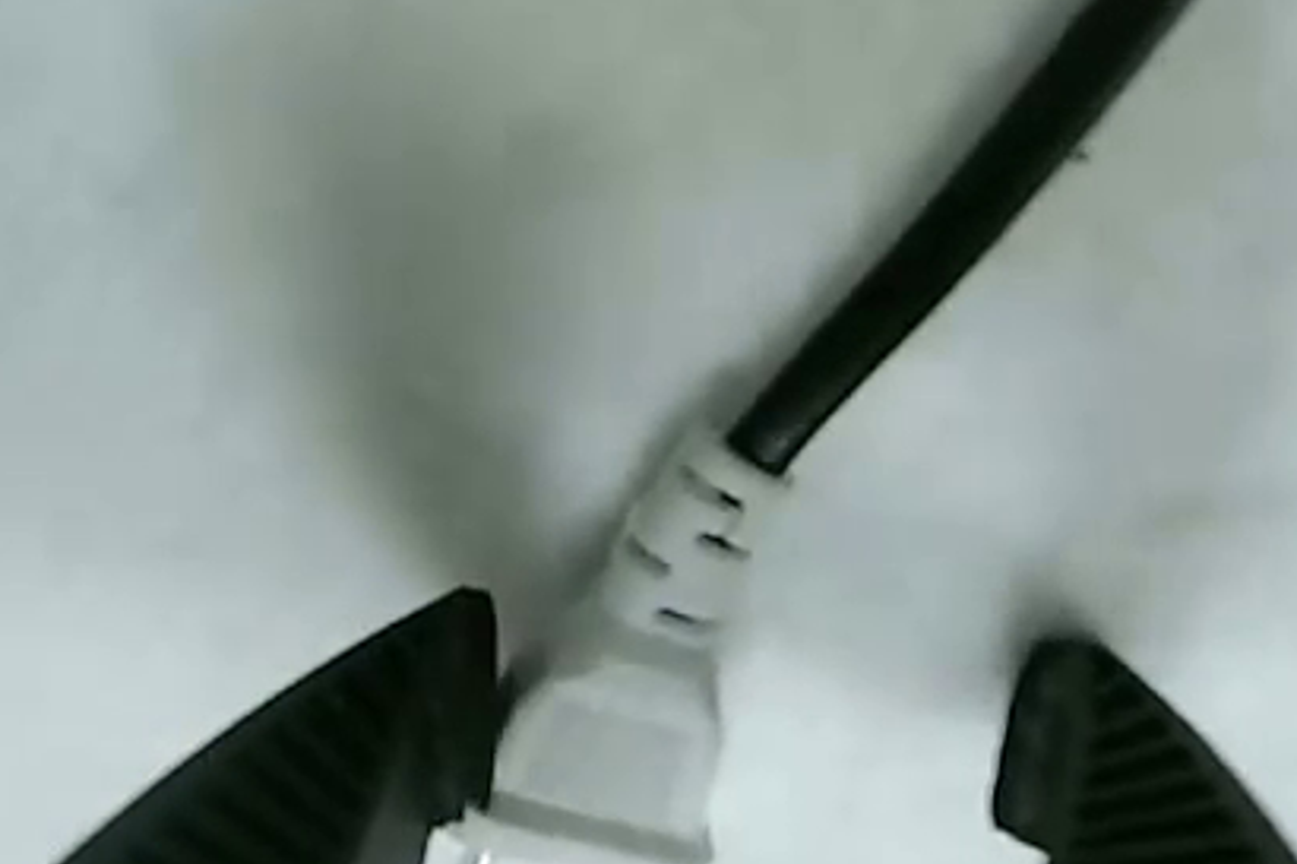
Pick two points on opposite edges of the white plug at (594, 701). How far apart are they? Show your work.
Physical span: about 2.1 cm
Opposite edges: (514, 672), (718, 747)
Span in pixels = sqrt((718 - 514)^2 + (747 - 672)^2) = 217 px
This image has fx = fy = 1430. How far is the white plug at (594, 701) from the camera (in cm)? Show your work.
Depth = focal length * physical span / span in pixels = 1430 * 2.1 / 217 = 13.8 cm
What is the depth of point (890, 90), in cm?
10.8
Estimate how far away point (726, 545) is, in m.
0.127
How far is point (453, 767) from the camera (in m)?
0.124
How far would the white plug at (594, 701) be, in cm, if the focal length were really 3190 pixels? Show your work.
Depth = focal length * physical span / span in pixels = 3190 * 2.1 / 217 = 30.9 cm
